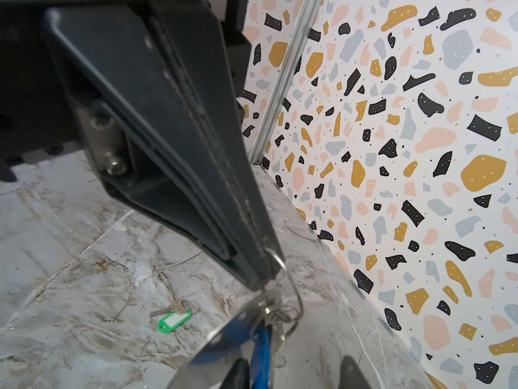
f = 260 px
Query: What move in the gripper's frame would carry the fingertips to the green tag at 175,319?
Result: left: 165 millimeters; down: 201 millimeters; forward: 217 millimeters
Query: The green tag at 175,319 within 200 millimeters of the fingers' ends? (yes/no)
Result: no
